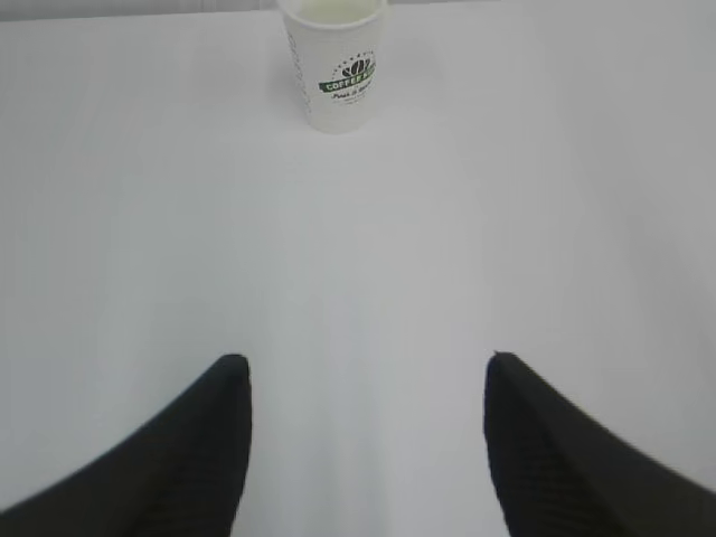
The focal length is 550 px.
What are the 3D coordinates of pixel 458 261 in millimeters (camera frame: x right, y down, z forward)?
(78, 9, 427)

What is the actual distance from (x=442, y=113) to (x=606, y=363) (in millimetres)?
267

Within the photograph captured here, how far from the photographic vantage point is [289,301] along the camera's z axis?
1.333 ft

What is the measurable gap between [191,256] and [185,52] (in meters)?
0.260

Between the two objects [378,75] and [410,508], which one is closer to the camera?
[410,508]

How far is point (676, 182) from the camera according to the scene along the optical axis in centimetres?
47.4

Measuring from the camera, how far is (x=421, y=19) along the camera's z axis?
608mm

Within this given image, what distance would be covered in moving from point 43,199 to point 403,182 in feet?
0.987

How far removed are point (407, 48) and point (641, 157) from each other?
0.252 m

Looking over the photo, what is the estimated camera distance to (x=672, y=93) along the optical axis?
1.769 ft

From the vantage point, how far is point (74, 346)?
38.6 centimetres

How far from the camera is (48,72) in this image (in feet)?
1.813

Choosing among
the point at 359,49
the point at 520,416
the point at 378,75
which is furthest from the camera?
the point at 378,75

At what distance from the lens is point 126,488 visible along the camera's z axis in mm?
75

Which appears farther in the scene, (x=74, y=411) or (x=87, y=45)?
(x=87, y=45)

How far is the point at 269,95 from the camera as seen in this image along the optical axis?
536mm

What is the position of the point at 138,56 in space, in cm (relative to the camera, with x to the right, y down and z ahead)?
(-22.5, -19.8, 56.8)
